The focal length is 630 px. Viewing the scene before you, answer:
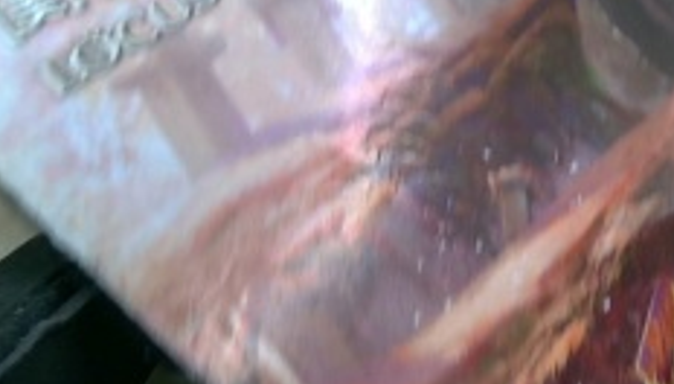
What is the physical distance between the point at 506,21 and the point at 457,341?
0.154ft

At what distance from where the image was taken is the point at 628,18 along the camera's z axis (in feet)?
0.309

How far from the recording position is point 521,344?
0.077 metres

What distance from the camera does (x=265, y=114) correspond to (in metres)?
0.081

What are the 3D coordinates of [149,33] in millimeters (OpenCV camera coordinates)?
(-23, -19, 80)

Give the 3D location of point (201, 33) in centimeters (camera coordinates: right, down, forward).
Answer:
(-1.7, -2.0, 8.2)

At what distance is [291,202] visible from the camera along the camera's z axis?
78 mm

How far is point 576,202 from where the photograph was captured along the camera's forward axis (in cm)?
8.4

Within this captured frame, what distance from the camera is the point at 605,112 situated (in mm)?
90

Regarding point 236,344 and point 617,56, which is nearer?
point 236,344

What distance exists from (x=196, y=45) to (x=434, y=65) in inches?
1.24

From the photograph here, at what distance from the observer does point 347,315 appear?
74 mm

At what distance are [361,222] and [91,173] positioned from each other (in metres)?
0.031

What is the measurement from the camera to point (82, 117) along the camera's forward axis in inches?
2.99

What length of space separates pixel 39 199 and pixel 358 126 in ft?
0.123

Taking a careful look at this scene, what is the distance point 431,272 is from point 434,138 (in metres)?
0.018

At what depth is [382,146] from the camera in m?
0.083

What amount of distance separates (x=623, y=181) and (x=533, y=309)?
2.4 cm

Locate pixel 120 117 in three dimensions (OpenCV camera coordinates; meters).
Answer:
(-0.025, -0.009, 0.077)
